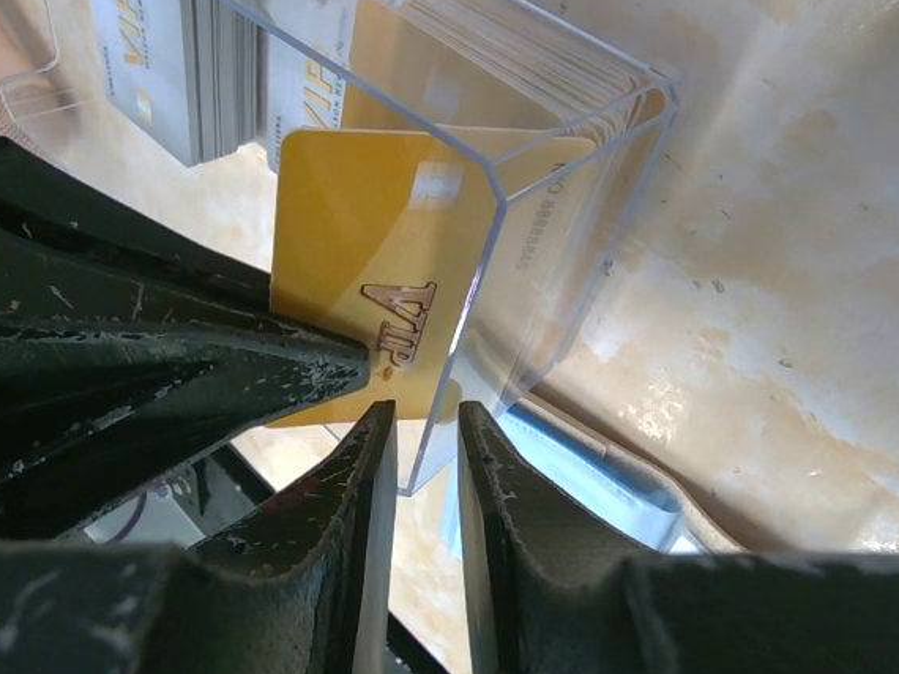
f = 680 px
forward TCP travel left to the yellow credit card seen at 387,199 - 1.0 cm.
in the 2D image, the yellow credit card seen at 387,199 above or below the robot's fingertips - Above.
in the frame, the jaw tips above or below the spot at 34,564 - Above.
